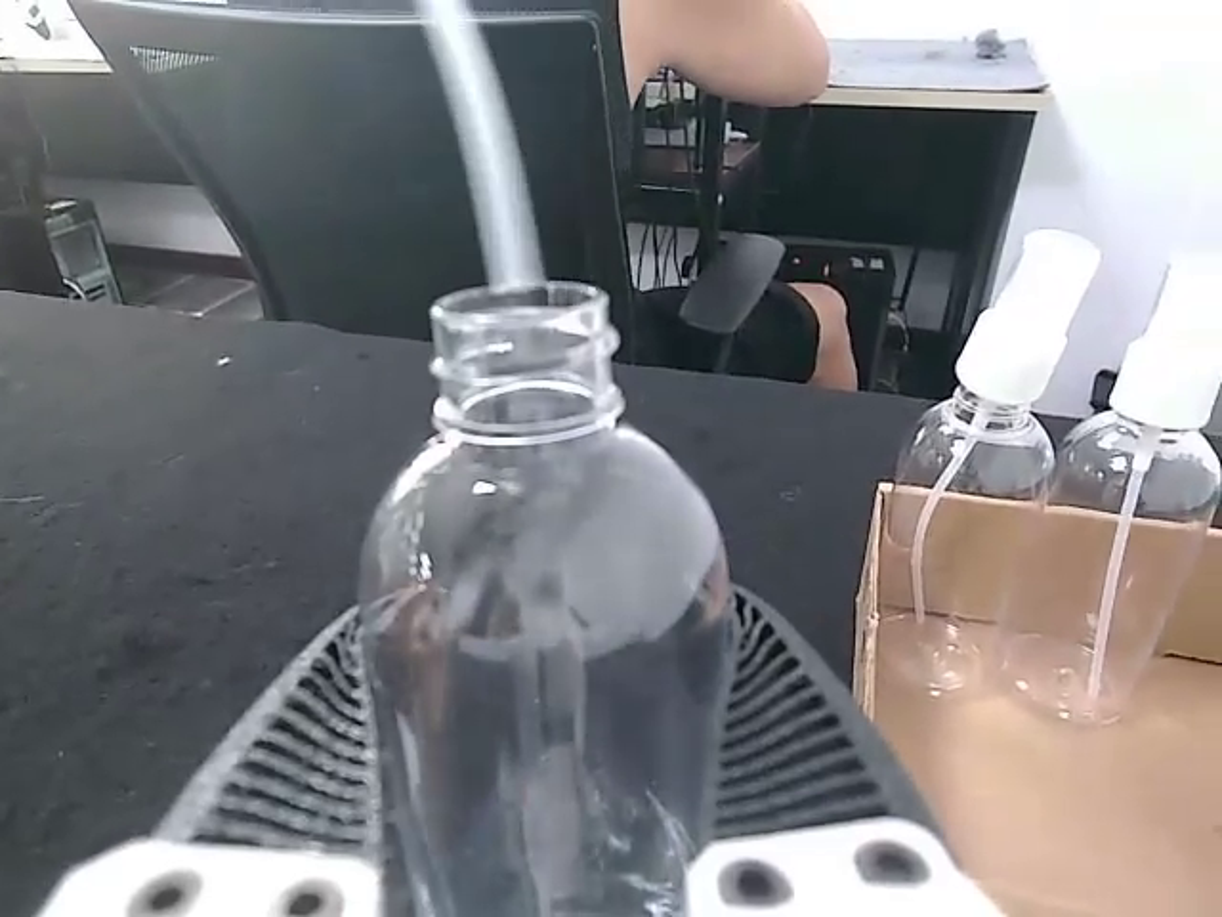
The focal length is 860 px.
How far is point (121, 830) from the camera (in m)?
0.244
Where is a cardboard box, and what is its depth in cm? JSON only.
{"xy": [1072, 820], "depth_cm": 23.9}
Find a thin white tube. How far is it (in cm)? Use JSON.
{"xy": [1142, 457], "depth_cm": 24.2}
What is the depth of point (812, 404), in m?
0.405
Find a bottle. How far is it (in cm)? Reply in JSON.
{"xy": [978, 444], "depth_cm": 25.6}
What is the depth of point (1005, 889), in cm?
22.4
